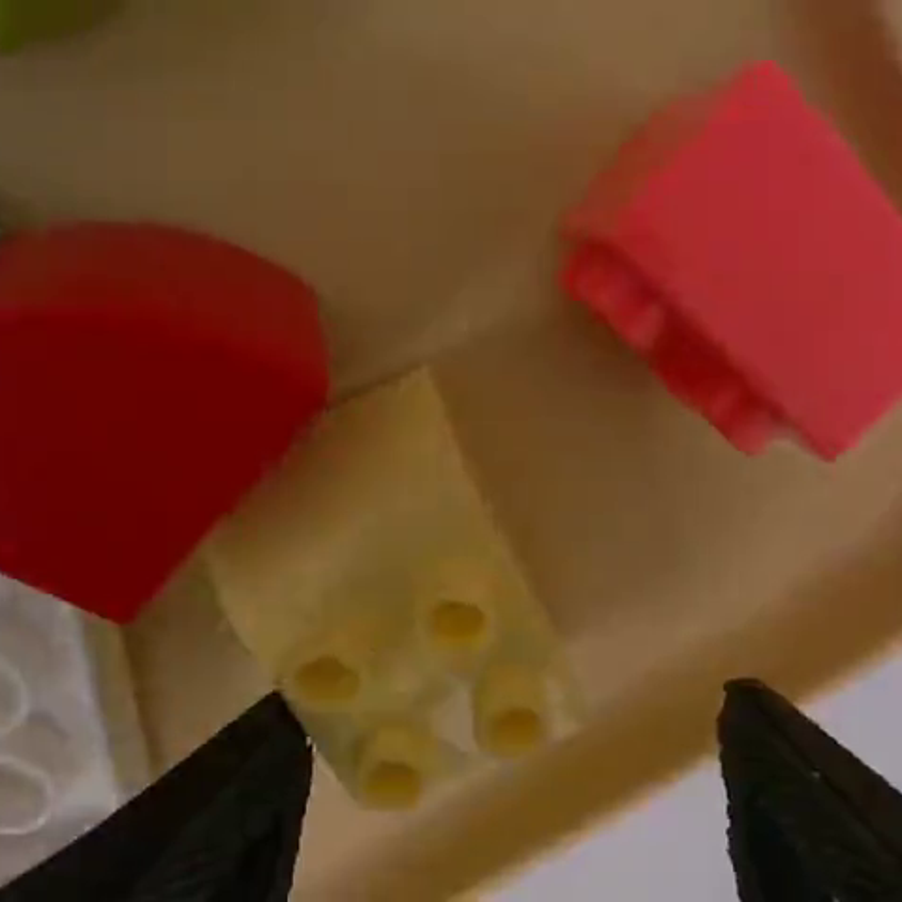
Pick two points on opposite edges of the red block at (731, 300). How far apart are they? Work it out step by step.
Physical size ≈ 2.8 cm
Edge pixels: (655, 371), (869, 175)
Size in the image = √((869 - 655)² + (371 - 175)²) = 290 px
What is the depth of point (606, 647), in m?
0.112
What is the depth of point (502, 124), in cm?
8.7
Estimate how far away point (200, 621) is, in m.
0.104
